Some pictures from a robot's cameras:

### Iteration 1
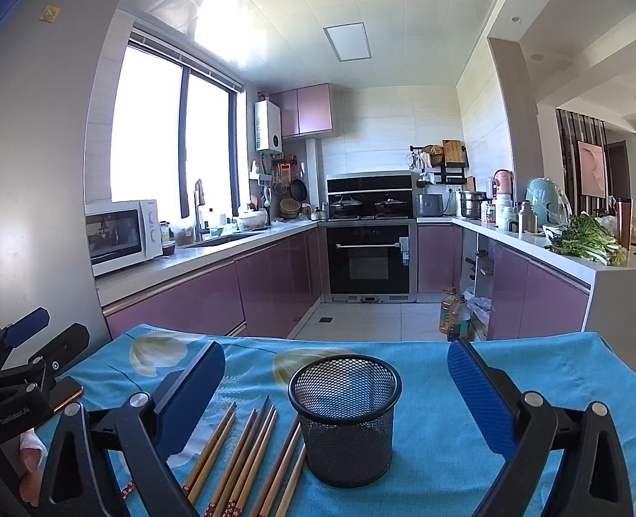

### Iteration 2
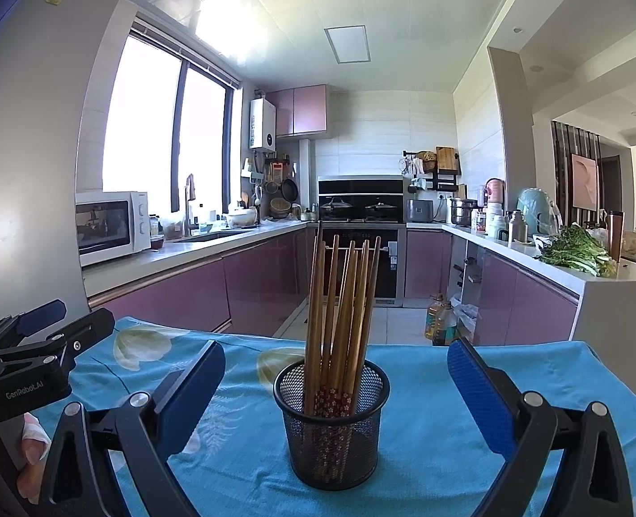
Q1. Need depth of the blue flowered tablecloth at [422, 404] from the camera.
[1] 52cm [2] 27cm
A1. 2

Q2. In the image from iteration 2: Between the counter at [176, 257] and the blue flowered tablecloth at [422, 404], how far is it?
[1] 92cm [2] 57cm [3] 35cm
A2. 1

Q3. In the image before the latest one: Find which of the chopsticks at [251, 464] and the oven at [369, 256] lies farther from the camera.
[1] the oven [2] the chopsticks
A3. 1

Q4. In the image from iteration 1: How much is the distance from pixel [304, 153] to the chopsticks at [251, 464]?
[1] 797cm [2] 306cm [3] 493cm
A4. 2

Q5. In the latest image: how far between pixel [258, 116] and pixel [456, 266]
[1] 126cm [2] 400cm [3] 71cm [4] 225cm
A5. 4

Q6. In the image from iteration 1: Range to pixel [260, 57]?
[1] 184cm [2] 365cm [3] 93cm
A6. 1

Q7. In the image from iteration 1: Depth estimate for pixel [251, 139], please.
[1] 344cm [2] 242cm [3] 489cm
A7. 2

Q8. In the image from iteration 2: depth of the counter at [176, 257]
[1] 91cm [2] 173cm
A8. 1

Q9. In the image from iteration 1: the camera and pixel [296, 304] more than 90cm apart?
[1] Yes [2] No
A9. 1

